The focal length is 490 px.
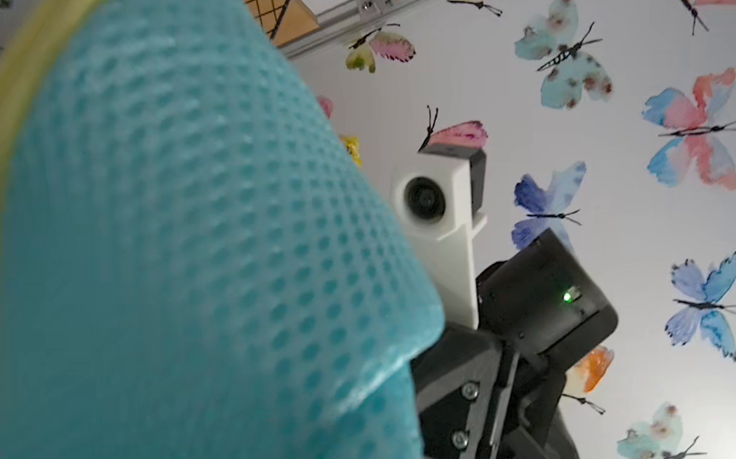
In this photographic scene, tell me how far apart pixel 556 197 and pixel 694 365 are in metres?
0.291

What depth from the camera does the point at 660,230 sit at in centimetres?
67.4

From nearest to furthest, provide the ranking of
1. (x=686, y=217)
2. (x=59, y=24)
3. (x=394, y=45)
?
(x=59, y=24), (x=686, y=217), (x=394, y=45)

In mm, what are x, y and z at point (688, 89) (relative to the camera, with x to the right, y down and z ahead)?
(430, -172, 669)

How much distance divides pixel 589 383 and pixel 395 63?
0.528 m

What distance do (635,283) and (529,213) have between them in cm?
17.3

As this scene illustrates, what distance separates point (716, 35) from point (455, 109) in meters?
0.345

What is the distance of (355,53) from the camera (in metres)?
0.778

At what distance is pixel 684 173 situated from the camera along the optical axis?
0.668 metres

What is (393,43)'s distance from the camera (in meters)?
0.764

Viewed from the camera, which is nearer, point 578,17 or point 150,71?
point 150,71

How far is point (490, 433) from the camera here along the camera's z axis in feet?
0.594

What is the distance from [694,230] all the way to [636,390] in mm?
223

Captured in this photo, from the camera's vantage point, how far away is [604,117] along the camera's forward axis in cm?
69.3

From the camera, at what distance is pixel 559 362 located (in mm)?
265

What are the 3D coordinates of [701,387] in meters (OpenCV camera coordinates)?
(0.469, 0.209, 0.658)

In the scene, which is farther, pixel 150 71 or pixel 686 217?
pixel 686 217

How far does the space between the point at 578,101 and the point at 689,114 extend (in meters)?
0.142

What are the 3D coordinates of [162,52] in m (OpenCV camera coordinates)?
(-0.025, -0.020, 0.063)

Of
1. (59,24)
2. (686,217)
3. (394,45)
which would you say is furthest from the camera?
(394,45)

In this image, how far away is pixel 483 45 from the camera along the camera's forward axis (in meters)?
0.732

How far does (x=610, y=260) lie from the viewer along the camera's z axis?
689 mm
